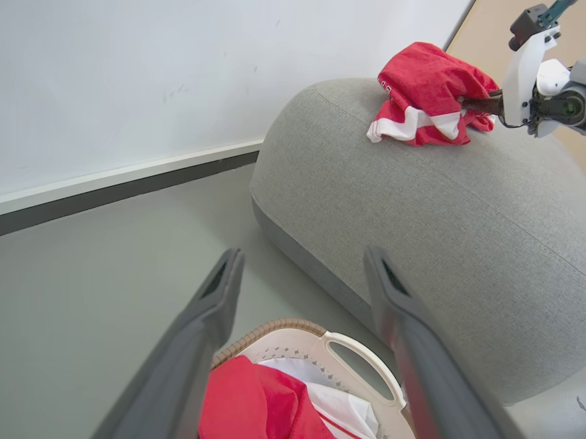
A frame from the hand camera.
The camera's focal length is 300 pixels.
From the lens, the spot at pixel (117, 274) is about 0.461 metres away.
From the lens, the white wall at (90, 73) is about 0.406 metres away.
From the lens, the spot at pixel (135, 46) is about 0.429 metres away.
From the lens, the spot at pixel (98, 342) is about 0.380 metres away.
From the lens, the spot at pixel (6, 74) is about 0.336 metres away.
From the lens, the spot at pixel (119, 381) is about 0.356 metres away.
